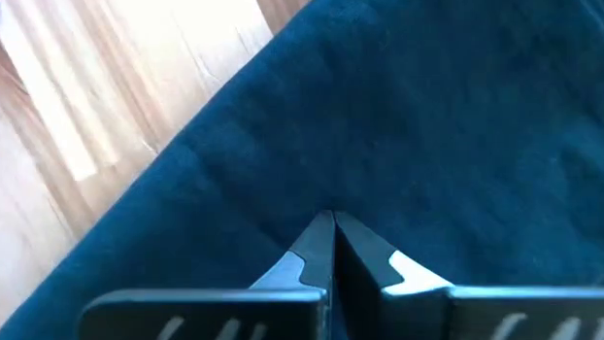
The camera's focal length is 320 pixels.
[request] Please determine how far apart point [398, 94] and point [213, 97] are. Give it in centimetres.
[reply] ~6.1 centimetres.
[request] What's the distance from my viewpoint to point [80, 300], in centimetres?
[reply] ~10.3 centimetres.
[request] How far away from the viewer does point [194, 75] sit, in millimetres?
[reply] ~105 millimetres.
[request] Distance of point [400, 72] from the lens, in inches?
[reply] ~4.0 inches.
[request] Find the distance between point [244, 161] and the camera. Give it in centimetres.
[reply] ~10.1 centimetres.
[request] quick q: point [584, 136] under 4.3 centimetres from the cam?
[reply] No.
